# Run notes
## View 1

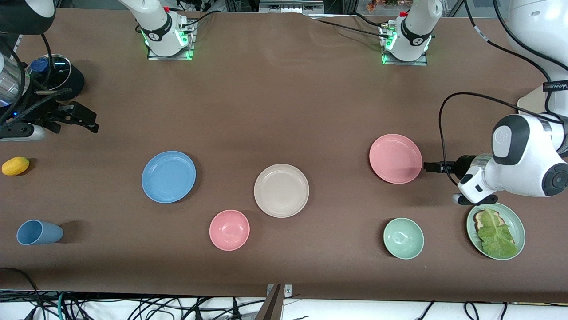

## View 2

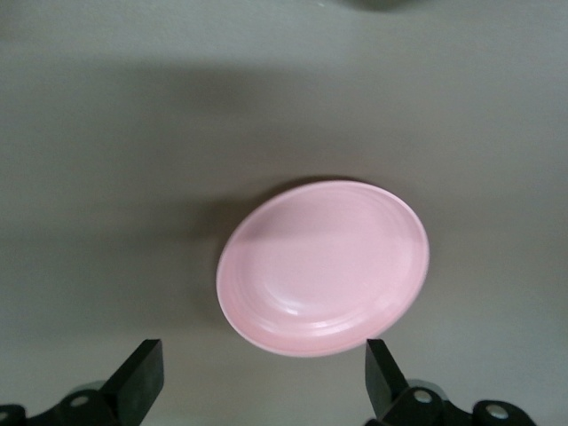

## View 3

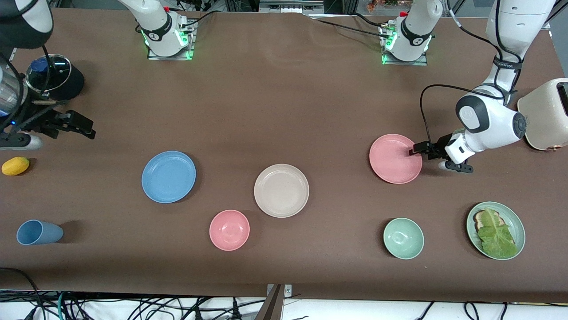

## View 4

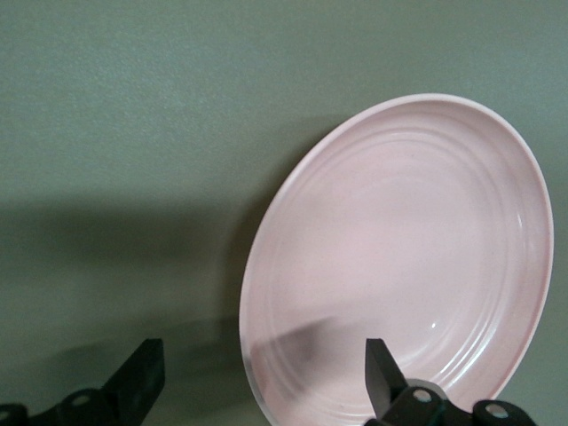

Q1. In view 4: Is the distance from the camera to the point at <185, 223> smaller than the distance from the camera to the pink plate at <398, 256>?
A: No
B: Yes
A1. B: Yes

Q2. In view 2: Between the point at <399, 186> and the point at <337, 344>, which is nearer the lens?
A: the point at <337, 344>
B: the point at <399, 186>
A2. B: the point at <399, 186>

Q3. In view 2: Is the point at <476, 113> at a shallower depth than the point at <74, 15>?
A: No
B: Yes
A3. A: No

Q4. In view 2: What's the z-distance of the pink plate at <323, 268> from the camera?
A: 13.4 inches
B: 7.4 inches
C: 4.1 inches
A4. A: 13.4 inches

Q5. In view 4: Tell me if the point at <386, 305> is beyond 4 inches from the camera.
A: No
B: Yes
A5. B: Yes

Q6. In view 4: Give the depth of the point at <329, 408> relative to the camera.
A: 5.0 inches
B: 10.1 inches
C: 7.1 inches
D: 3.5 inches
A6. C: 7.1 inches

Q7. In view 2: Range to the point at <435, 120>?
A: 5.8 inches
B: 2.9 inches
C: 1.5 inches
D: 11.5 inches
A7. D: 11.5 inches

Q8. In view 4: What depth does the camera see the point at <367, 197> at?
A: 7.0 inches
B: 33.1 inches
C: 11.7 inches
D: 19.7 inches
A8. A: 7.0 inches

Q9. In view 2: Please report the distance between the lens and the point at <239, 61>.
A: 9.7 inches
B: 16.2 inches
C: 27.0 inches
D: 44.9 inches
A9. A: 9.7 inches

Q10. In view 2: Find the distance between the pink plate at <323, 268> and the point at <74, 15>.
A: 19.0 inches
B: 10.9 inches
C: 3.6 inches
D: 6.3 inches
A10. B: 10.9 inches

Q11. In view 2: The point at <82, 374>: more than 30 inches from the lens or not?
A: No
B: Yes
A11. A: No

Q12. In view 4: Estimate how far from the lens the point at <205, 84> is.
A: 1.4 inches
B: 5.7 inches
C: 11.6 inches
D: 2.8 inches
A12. B: 5.7 inches

